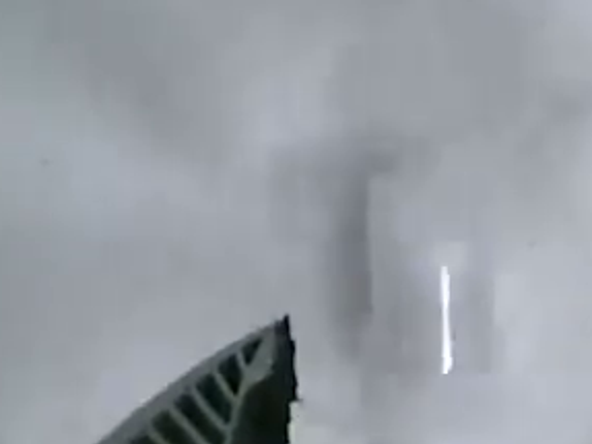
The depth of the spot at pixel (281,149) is 0.13m.
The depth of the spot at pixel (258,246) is 0.14m.
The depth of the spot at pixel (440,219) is 0.14m.
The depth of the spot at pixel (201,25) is 0.13m.
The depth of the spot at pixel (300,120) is 0.13m.
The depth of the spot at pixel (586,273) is 0.14m.
